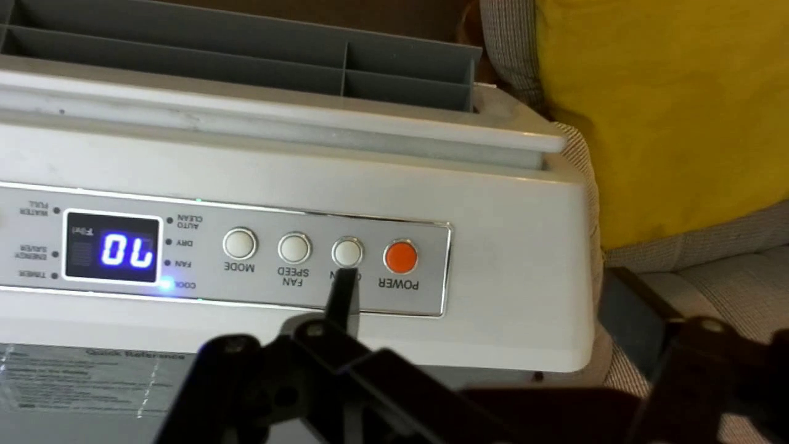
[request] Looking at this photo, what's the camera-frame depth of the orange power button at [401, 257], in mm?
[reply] Maybe 227mm.
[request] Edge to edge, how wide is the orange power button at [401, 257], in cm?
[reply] 1.6cm wide.
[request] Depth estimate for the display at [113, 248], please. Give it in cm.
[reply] I'd estimate 21.1cm.
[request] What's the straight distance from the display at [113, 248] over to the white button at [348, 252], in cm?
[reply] About 10.9cm, straight-line.
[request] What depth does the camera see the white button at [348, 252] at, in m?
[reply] 0.224m from the camera.
